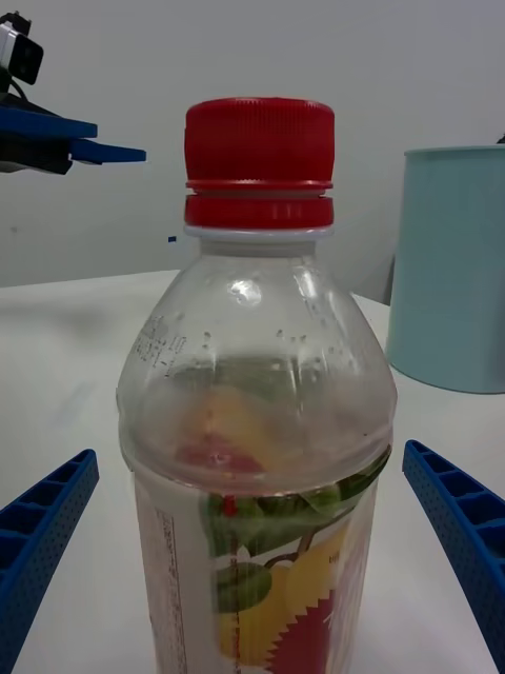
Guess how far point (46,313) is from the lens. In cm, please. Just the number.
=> 64
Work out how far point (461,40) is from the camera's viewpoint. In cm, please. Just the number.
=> 168
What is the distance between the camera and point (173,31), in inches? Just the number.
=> 48
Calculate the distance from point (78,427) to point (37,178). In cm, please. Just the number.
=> 112
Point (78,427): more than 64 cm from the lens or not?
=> no
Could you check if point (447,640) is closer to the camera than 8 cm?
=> no
